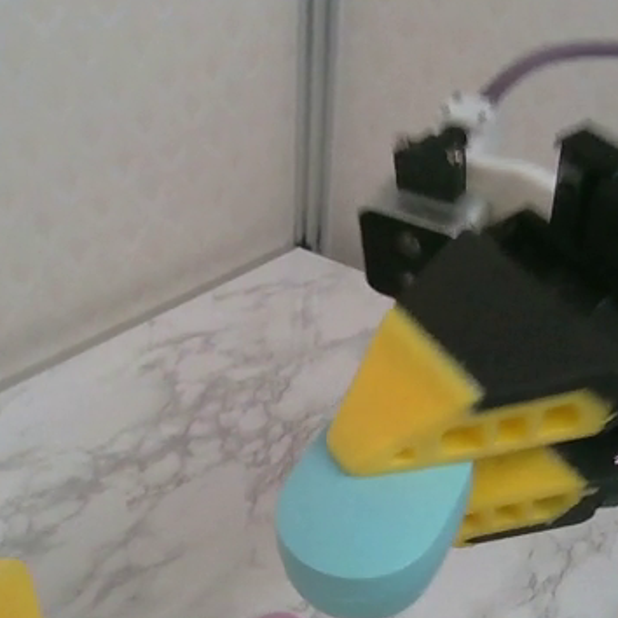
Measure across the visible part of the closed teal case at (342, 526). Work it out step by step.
Physical size ≈ 4.0 cm
Opposite edges: (277, 512), (447, 550)
Size in pixels = √((447 − 277)² + (550 − 512)²) = 174 px
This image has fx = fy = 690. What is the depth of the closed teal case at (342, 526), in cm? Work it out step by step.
Distance from the camera = focal length × physical size ÷ size in pixels = 690 × 4.0 ÷ 174 = 15.9 cm
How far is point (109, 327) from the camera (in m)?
0.737
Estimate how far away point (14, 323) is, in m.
0.648
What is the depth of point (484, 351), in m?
0.158
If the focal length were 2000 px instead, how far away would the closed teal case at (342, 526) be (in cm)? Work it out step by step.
Distance from the camera = focal length × physical size ÷ size in pixels = 2000 × 4.0 ÷ 174 = 46.0 cm
